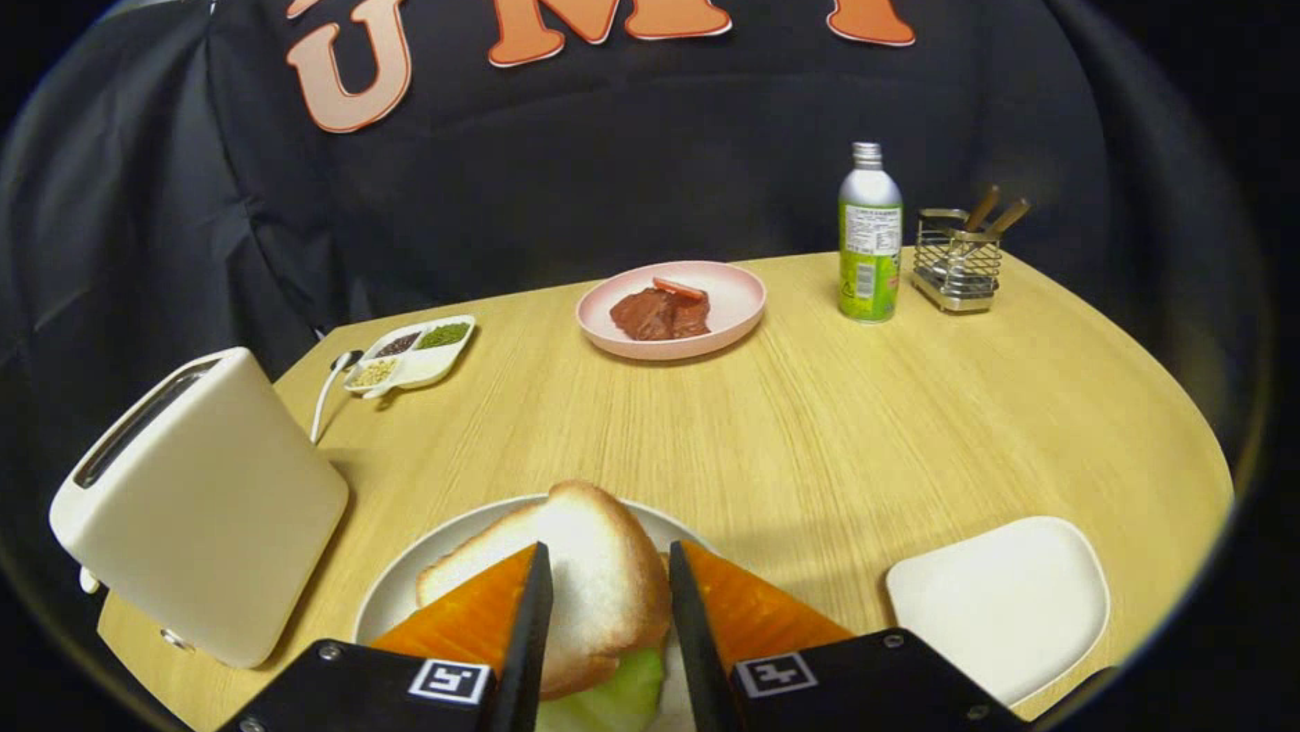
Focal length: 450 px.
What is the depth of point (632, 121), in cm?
59.3
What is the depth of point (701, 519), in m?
0.259
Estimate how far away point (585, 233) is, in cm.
72.7
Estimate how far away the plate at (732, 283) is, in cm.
50.8
